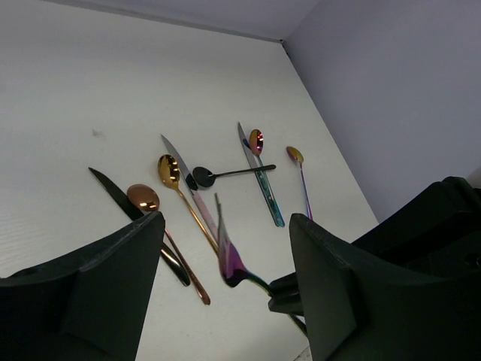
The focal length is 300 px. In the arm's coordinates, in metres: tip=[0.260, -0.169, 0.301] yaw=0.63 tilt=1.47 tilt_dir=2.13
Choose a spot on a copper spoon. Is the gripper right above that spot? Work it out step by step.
Copper spoon: at (140, 195)
Going straight down, the gripper lands at: (101, 303)
Error right in the image ≈ 0.017 m
Error up in the image ≈ 0.149 m
Image right, in the arm's axes = (cos(yaw), sin(yaw)) = (cos(0.63), sin(0.63)) = (0.808, 0.589)
Image up, in the arm's axes = (-sin(yaw), cos(yaw)) = (-0.589, 0.808)
Move = error right × image right + error up × image up = 0.017 × (0.808, 0.589) + 0.149 × (-0.589, 0.808) = (-0.074, 0.130) m
Goal = tip + move = (0.260, -0.169) + (-0.074, 0.130) = (0.186, -0.039) m
Distance to move = √((-0.074)² + 0.130²) = 0.150 m
Lined up (within 0.02 m)? 0.150 ≥ 0.02, so no
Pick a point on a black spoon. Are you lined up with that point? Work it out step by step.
Black spoon: at (204, 177)
Going straight down, the gripper lands at: (101, 303)
Error right in the image ≈ 0.112 m
Error up in the image ≈ 0.210 m
Image right, in the arm's axes = (cos(yaw), sin(yaw)) = (cos(0.63), sin(0.63)) = (0.808, 0.589)
Image up, in the arm's axes = (-sin(yaw), cos(yaw)) = (-0.589, 0.808)
Move = error right × image right + error up × image up = 0.112 × (0.808, 0.589) + 0.210 × (-0.589, 0.808) = (-0.033, 0.236) m
Goal = tip + move = (0.260, -0.169) + (-0.033, 0.236) = (0.227, 0.067) m
Distance to move = √((-0.033)² + 0.236²) = 0.238 m
Lined up (within 0.02 m)? 0.238 ≥ 0.02, so no
